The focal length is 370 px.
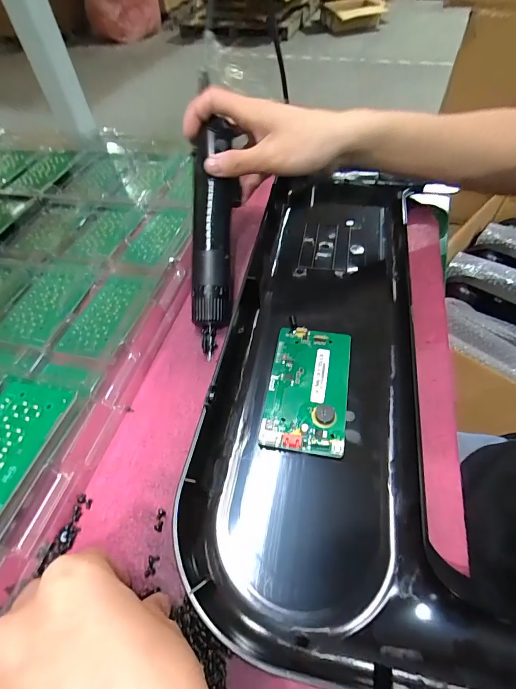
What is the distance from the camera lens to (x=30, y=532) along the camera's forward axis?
0.733ft

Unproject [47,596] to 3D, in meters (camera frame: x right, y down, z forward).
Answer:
(-0.079, 0.094, 0.138)

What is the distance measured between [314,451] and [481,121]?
12.77 inches

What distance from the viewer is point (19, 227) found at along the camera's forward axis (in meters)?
0.435

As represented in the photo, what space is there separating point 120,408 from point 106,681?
195 mm

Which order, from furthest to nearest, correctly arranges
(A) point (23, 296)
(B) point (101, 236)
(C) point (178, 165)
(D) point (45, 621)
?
(C) point (178, 165) → (B) point (101, 236) → (A) point (23, 296) → (D) point (45, 621)

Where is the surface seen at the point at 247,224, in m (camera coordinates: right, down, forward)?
(-0.013, -0.142, 0.435)

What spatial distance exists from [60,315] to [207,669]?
29.4cm

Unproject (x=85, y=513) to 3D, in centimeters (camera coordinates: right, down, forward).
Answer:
(-11.5, 11.3, 24.6)

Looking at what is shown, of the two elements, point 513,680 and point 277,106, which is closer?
point 513,680

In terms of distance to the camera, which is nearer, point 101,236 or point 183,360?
point 183,360

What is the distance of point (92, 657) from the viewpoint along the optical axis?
117mm

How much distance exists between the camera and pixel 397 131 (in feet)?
1.029

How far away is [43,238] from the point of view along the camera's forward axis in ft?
1.389

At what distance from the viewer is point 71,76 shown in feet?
1.758

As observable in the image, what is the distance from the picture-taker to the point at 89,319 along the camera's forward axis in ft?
1.121

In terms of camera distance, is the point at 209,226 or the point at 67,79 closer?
the point at 209,226

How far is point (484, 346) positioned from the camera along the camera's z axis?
0.740 metres

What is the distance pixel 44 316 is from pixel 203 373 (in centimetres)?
16.6

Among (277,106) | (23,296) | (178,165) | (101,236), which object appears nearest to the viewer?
(277,106)

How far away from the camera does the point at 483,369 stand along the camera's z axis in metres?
0.624

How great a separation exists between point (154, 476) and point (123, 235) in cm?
27.7

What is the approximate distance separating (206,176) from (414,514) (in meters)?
0.307
